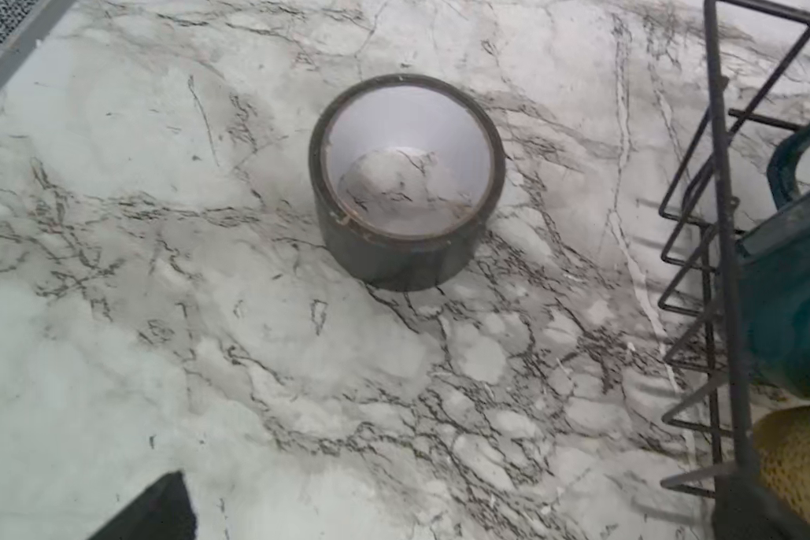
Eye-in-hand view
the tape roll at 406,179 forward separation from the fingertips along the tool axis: 213 mm.
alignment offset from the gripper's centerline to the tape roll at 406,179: Left 20 mm and down 35 mm.
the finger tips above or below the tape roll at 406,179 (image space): Below.
